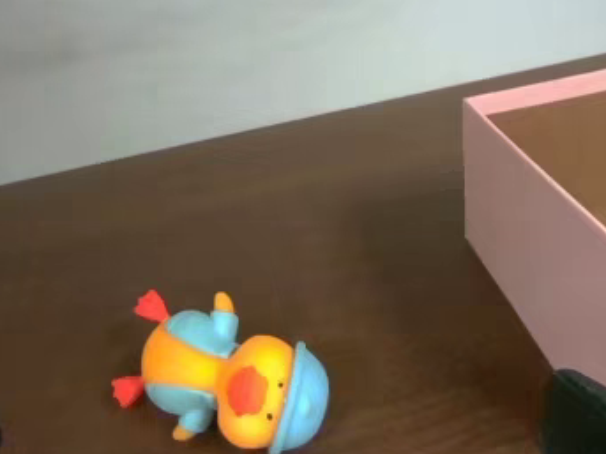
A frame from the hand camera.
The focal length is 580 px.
### Range to pixel (75,37)?
54.5 centimetres.

### In terms of distance from the camera, by what margin does pixel (262,181) exceed pixel (258,341)?
22.9 centimetres.

### What depth does the camera see pixel (343,64) at?
60.0 centimetres.

### Tell which is farther away: pixel (265,410) or pixel (82,248).
Pixel (82,248).

### Could you estimate how far pixel (479,23) is from the camera?
59.9 centimetres.

### Can you measure pixel (479,23) to pixel (75,37)?
41.3 centimetres.

